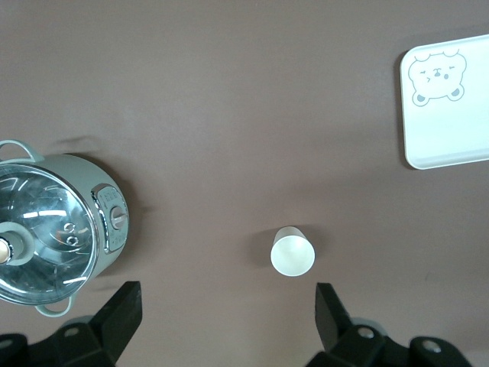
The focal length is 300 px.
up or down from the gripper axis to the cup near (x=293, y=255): Down.
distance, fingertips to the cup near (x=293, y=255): 14.9 inches.
